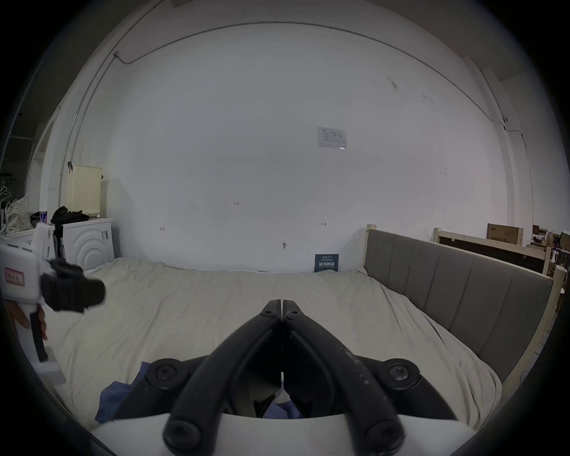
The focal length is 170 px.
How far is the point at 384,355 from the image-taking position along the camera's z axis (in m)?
0.347

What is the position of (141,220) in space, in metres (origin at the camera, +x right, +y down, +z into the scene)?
(-1.255, -0.070, 1.116)

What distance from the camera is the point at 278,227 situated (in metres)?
1.160

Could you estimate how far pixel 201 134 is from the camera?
107.0 cm

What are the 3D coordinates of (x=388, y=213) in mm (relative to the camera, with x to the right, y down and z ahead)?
(821, -123, 1180)

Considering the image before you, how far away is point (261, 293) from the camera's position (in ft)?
2.603

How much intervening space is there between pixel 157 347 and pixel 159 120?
5.475ft

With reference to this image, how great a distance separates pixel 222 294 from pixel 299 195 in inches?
31.07

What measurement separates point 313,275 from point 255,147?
3.153ft

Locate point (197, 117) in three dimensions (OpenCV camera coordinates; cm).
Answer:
(-70.5, -89.5, 104.8)

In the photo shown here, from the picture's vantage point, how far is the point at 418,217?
3.907 feet

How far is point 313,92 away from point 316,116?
25.4cm

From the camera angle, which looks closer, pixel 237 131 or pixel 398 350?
pixel 398 350

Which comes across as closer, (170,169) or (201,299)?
(201,299)

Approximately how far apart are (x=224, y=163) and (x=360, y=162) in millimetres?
1003

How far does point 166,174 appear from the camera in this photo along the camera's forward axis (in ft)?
3.575

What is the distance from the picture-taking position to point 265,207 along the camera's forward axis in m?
1.145

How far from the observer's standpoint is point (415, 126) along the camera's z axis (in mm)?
1103

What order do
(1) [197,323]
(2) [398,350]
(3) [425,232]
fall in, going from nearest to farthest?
1. (2) [398,350]
2. (1) [197,323]
3. (3) [425,232]

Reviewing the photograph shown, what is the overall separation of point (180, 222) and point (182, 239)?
0.131m

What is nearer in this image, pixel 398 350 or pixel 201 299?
pixel 398 350

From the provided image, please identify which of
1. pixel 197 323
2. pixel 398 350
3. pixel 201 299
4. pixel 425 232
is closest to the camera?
pixel 398 350

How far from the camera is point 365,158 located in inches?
44.64
